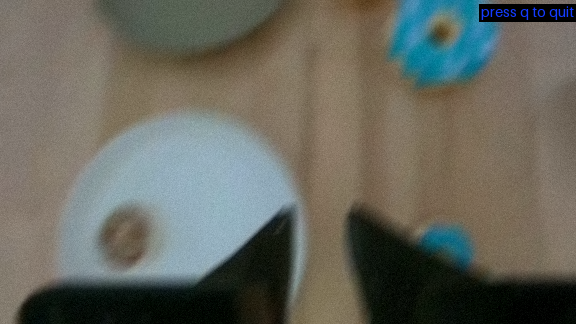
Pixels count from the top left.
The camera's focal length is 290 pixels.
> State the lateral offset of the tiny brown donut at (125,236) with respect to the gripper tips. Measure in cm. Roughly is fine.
left by 14 centimeters
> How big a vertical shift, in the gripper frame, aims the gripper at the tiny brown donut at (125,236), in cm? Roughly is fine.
down by 8 centimeters
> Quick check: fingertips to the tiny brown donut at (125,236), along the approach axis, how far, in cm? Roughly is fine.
10 centimeters
